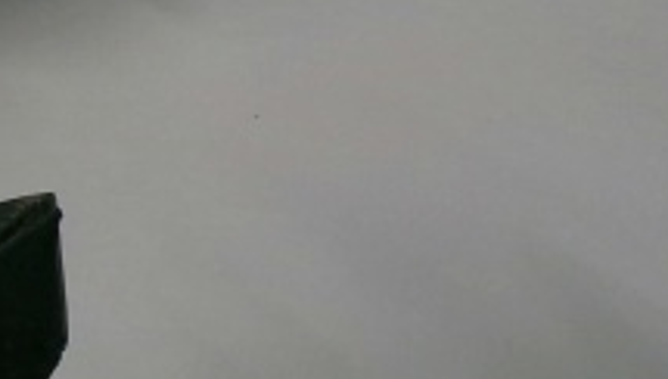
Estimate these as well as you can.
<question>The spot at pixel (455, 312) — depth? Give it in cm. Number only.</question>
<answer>17.6</answer>
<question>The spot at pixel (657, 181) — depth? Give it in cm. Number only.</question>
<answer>19.6</answer>
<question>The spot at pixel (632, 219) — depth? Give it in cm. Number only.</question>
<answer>18.9</answer>
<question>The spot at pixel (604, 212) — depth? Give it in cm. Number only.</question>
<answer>19.1</answer>
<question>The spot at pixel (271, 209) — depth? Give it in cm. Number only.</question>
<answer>20.5</answer>
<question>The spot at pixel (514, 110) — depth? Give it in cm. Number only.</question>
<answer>22.1</answer>
